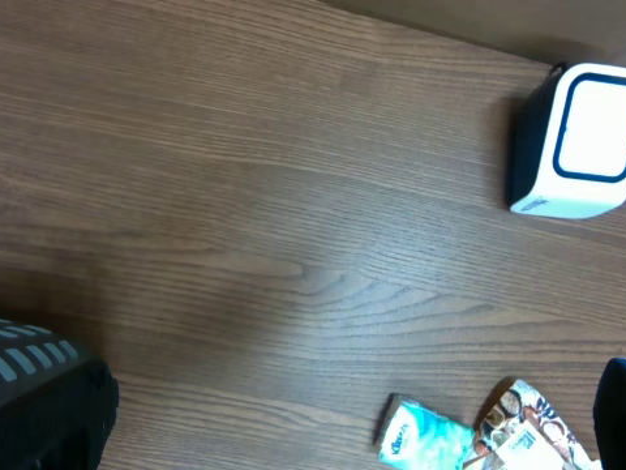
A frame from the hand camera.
Check whether the distance from the camera to the spot at (574, 213) is below 40 in. Answer: Yes
Tell me the distance from the viewpoint to the spot at (498, 234). In inches, please. Answer: 16.0
what depth is the spot at (617, 62) at
In inches, please. Answer: 15.9
How much is the distance from the spot at (219, 298) to the spot at (249, 441) (inches)? Answer: 5.1
I'd like to know the distance between the spot at (617, 62) and the spot at (103, 131). In inches, please. Answer: 19.6
The spot at (85, 163) and the spot at (574, 213): distance (inches)? Answer: 17.8
Camera distance of the spot at (219, 298) (inches)? Answer: 15.1
